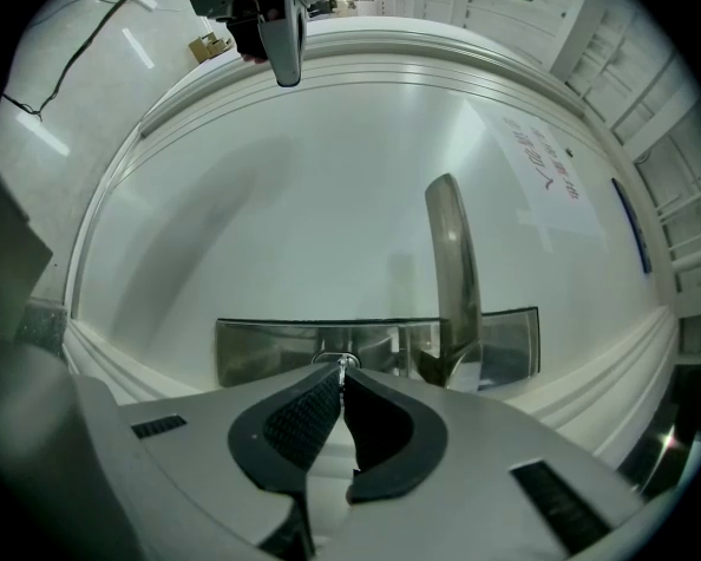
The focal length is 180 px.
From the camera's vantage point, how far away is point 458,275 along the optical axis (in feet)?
0.29

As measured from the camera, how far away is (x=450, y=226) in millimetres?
93

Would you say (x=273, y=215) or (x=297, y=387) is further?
(x=273, y=215)

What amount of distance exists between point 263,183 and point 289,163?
0.04m

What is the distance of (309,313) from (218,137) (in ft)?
1.27

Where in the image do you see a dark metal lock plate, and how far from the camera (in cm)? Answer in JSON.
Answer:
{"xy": [256, 346], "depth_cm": 14.7}

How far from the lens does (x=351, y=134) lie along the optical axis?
0.21 metres

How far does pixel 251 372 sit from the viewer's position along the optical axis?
141 mm

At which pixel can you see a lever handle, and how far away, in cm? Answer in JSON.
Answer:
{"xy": [451, 262], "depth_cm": 9.1}

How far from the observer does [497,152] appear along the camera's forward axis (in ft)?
0.61

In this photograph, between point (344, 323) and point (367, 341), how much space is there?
0.085 feet

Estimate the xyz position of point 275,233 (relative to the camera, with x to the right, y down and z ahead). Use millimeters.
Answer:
(-79, -50, 177)

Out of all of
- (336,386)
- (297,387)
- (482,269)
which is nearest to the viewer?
(297,387)

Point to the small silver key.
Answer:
(341, 363)

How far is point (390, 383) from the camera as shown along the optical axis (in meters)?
0.08

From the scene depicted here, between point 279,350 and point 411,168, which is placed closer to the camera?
point 279,350

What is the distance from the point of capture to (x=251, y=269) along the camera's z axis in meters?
0.17

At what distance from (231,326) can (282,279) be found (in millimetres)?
71

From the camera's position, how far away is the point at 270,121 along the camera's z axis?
234 millimetres

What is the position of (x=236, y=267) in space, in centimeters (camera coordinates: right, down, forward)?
(-12.2, -1.4, 17.2)
